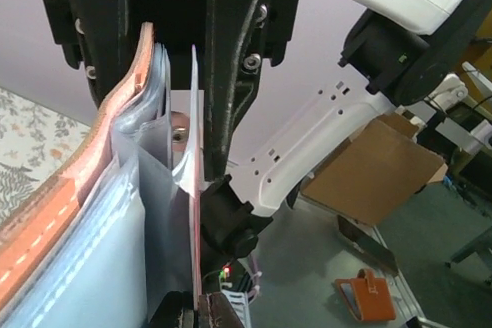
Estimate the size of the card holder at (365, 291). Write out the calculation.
Real size: about 7.9 cm
Opposite edges: (358, 276), (376, 321)
Size in pixels = sqrt((376 - 358)^2 + (321 - 276)^2) = 48 px
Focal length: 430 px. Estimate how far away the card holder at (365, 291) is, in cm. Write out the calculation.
Depth = focal length * real size / size in pixels = 430 * 7.9 / 48 = 70.8 cm
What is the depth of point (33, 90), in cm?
77.8
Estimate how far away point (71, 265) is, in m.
0.06
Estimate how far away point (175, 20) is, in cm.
17.0
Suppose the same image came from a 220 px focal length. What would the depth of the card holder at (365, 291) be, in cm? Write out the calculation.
Depth = focal length * real size / size in pixels = 220 * 7.9 / 48 = 36.2 cm
